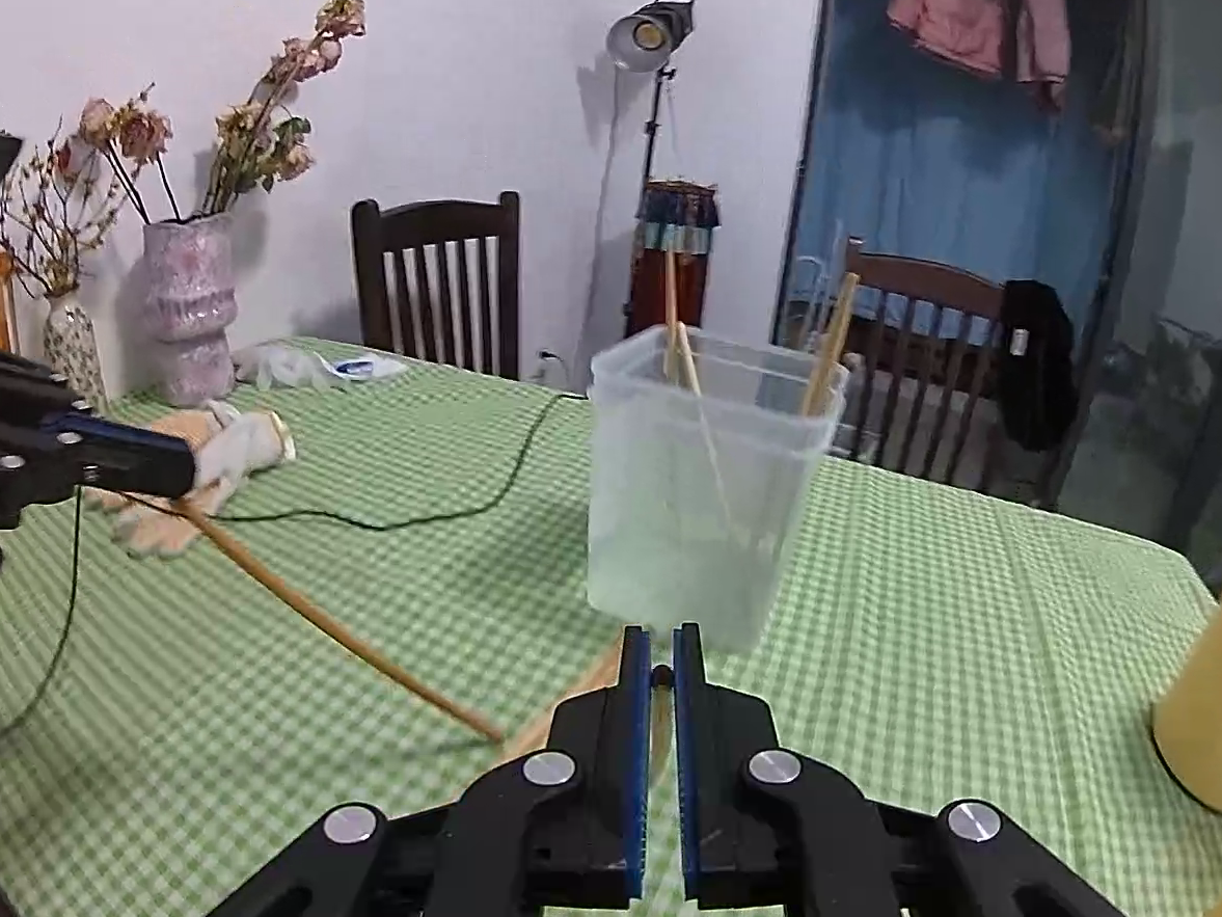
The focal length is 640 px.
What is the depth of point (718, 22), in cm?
155.6
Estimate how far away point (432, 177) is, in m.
1.150
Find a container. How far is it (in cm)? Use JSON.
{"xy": [698, 482], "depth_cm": 36.9}
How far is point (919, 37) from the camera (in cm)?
190.0
